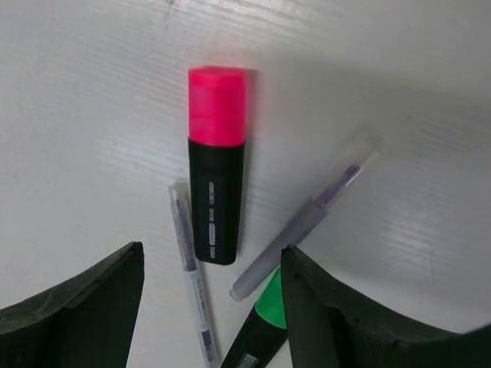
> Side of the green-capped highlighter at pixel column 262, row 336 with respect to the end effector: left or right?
My answer: right.
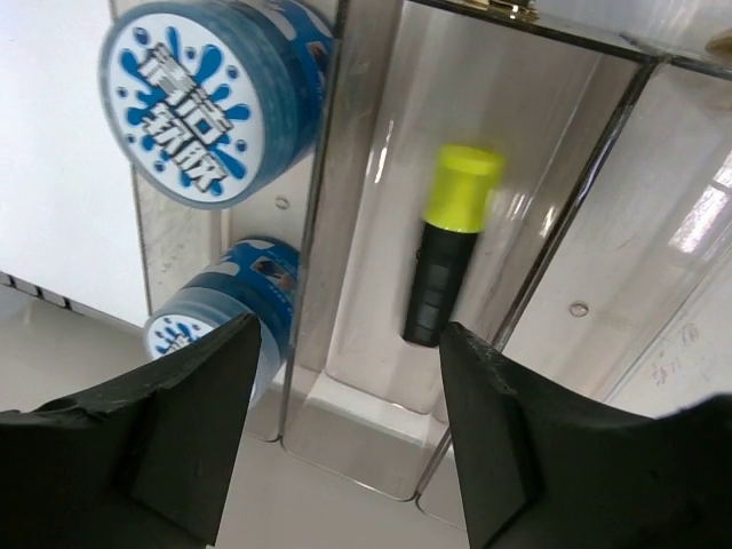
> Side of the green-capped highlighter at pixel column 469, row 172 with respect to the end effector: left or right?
My answer: right.
